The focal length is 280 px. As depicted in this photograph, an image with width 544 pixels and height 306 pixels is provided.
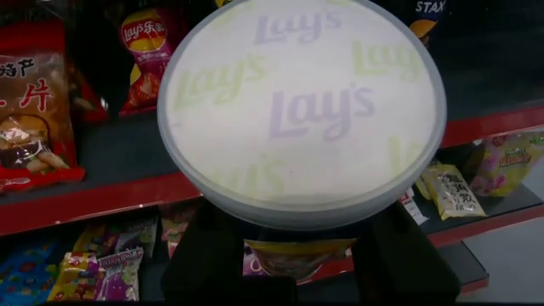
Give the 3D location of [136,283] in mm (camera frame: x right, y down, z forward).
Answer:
(-326, 295, 655)

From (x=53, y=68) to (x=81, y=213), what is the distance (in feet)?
0.754

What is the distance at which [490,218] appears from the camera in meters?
0.800

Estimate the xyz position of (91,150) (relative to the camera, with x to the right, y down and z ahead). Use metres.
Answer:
(-0.280, -0.014, 0.422)

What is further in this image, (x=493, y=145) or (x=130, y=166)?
(x=493, y=145)

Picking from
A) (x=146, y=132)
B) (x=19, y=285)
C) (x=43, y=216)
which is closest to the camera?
(x=43, y=216)

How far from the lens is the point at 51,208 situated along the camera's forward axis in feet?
1.192

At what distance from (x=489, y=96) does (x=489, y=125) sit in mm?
73

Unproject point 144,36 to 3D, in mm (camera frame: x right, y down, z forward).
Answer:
(-210, -201, 448)

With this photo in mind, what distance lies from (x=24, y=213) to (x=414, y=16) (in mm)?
700

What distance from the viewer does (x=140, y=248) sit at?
708mm

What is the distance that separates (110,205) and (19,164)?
127mm

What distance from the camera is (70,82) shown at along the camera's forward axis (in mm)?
457

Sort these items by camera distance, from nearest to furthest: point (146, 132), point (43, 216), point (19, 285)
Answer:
point (43, 216) → point (146, 132) → point (19, 285)

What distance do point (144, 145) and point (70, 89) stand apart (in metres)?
0.174

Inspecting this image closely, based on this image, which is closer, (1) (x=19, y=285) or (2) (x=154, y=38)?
(2) (x=154, y=38)

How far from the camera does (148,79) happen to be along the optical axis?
46.3 cm

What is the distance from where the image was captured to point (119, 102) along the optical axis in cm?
51.5

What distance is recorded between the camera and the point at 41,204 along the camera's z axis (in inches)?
14.20

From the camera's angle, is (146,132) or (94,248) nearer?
(146,132)

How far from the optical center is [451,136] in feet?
1.445

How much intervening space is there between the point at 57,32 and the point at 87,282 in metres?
0.574

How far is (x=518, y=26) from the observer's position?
2.386ft
